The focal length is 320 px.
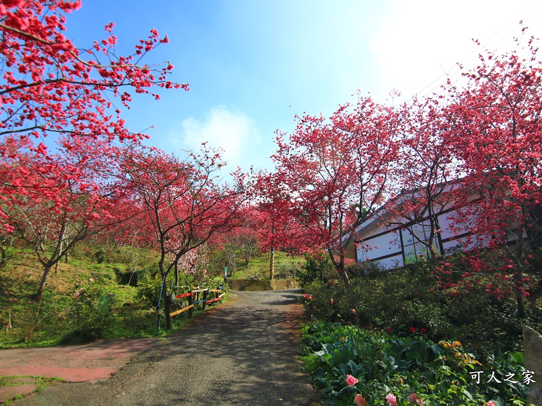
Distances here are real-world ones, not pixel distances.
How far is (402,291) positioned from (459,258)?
3.18m

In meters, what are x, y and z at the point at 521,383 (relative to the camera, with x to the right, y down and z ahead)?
(3.10, 2.23, 3.92)

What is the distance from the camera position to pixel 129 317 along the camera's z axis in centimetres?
907

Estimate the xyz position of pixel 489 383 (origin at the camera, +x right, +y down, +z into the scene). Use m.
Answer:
(2.92, 2.40, 4.22)

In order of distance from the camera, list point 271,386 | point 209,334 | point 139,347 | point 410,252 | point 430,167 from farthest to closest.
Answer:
point 410,252 > point 430,167 > point 209,334 > point 139,347 > point 271,386

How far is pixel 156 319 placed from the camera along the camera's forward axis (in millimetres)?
9506

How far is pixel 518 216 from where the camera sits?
674cm

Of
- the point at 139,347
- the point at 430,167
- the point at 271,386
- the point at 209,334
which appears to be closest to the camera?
the point at 271,386

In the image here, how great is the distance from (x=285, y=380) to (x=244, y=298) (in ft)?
34.3

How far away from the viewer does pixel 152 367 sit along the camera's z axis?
592 cm

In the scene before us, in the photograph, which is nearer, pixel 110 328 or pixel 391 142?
pixel 110 328

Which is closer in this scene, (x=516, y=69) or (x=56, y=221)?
(x=516, y=69)

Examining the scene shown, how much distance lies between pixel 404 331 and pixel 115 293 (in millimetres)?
10005

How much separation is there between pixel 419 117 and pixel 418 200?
11.8 ft

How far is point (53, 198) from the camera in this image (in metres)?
5.53

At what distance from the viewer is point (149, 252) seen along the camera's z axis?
17.3 metres

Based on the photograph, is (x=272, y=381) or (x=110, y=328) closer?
(x=272, y=381)

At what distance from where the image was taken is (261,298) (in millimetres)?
16082

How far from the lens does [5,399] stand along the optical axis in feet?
13.8

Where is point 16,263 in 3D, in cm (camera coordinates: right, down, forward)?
(-987, 234, 1248)

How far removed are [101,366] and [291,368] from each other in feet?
11.4

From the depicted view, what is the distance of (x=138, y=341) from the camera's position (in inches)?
302

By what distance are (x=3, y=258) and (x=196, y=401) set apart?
11.4 metres
